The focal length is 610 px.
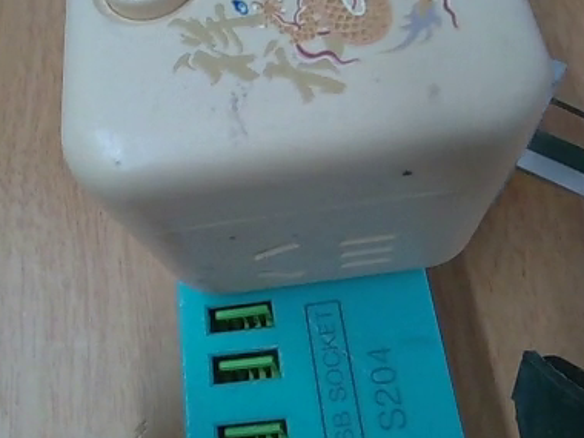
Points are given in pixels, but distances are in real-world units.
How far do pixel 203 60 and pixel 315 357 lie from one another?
0.216 feet

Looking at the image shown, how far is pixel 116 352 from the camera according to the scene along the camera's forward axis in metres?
0.15

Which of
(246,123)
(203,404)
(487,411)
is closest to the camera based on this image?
(246,123)

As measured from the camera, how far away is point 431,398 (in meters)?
0.11

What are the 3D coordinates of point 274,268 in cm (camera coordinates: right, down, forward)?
(-0.3, 0.8, 10.2)

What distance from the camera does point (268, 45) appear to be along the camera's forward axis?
0.07 m

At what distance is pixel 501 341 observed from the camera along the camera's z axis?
145 mm

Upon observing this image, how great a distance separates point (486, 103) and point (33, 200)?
0.13 meters

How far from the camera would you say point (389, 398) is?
0.368 ft

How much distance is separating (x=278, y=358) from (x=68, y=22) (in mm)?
71

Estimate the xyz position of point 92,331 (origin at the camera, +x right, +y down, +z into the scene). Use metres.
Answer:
(-0.050, 0.028, 0.148)

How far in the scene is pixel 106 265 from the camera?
0.507ft

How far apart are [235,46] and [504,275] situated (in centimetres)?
10.5

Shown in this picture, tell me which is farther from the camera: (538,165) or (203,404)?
(538,165)

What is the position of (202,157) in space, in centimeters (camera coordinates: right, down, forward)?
(-1.0, -0.7, 6.6)

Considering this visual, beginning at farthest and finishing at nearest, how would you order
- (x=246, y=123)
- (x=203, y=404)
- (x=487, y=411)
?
(x=487, y=411) > (x=203, y=404) > (x=246, y=123)

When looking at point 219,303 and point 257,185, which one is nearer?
point 257,185

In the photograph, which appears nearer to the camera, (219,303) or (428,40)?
(428,40)

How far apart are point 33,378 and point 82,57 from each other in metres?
0.10

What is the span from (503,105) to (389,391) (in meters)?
0.06

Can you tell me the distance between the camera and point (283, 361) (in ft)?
0.38

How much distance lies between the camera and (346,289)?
11.9 centimetres

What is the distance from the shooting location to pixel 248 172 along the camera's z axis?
6.7 cm
